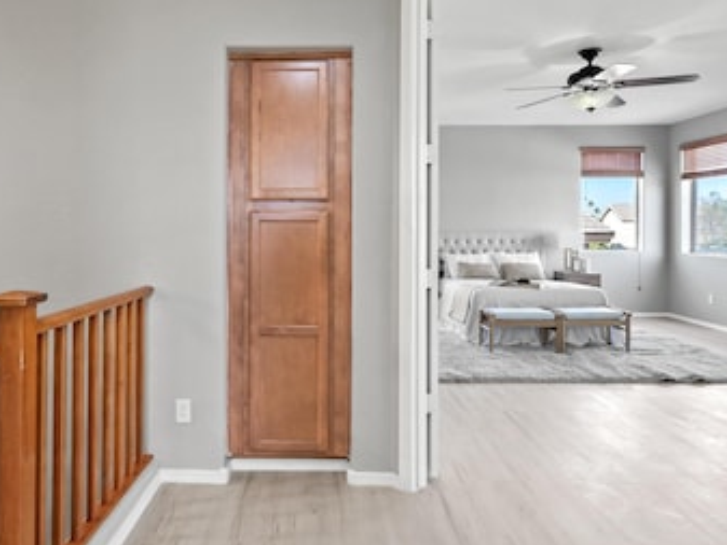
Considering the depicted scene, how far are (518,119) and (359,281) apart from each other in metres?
6.01

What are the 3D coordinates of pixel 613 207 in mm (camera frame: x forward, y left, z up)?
(8754, -3412, 922)

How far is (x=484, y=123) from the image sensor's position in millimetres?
8406

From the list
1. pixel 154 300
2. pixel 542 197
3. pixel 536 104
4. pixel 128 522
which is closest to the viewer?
pixel 128 522

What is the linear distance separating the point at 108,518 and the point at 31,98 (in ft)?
6.30

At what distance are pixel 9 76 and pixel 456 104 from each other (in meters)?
5.28

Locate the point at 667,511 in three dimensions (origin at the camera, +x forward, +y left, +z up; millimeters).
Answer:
(2730, -1244, -981)

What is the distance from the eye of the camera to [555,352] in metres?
5.94

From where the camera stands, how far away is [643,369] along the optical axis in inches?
210

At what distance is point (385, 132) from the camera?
9.34 ft

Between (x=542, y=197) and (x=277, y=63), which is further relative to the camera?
(x=542, y=197)

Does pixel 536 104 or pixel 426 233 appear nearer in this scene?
pixel 426 233

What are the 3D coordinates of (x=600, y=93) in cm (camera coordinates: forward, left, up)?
(523, -196, 151)

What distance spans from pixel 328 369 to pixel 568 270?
19.7 ft

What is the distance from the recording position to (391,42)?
281cm

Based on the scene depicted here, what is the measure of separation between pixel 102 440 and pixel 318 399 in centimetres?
103

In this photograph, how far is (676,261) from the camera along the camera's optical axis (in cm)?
862

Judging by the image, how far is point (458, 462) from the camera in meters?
3.20

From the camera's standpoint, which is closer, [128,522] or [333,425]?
[128,522]

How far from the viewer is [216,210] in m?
2.81

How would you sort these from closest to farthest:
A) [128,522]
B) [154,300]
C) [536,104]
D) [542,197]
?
[128,522] → [154,300] → [536,104] → [542,197]

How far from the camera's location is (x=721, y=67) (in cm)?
577

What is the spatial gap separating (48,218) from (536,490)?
102 inches
